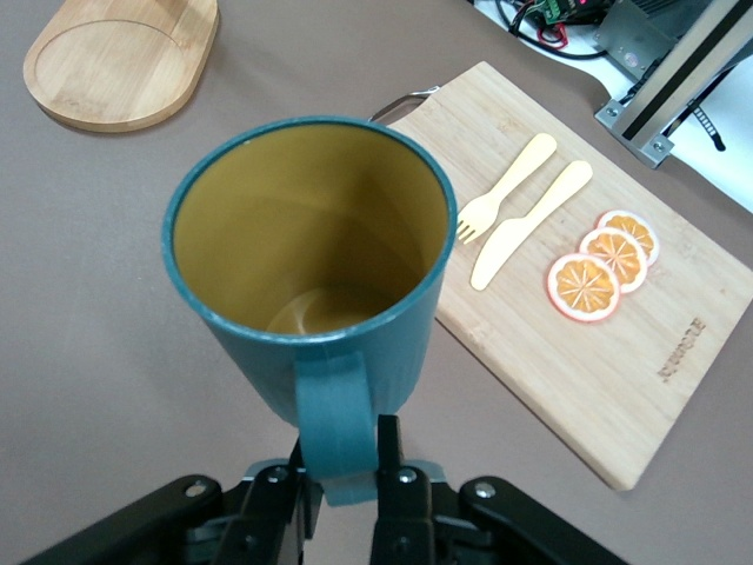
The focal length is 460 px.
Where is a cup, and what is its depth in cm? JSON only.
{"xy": [310, 232], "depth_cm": 20.4}
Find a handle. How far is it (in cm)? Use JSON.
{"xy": [579, 171], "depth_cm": 40.5}
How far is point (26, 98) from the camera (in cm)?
38.1
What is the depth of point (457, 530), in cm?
10.7
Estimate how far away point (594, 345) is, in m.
0.342
